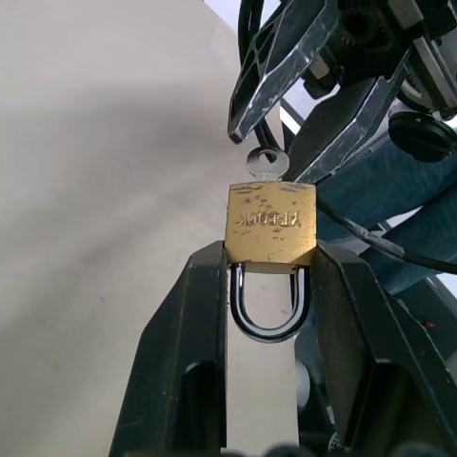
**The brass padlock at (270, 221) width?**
around 2.2 cm

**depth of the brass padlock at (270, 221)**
around 9.7 cm

